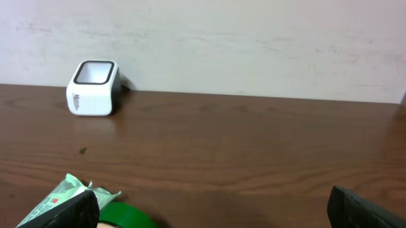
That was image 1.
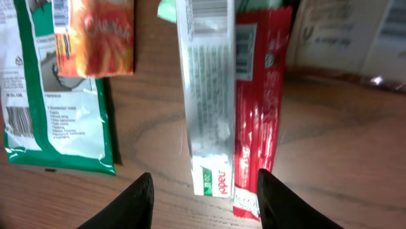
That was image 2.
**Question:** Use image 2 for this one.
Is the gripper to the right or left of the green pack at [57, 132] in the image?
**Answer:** right

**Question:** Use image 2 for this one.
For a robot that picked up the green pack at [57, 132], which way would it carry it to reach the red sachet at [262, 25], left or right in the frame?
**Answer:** right

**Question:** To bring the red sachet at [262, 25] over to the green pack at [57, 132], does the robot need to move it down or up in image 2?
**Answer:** down

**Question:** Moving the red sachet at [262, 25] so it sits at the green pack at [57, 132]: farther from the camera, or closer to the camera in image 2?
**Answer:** farther

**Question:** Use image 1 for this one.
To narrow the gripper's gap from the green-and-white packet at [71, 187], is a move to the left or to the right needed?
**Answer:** left

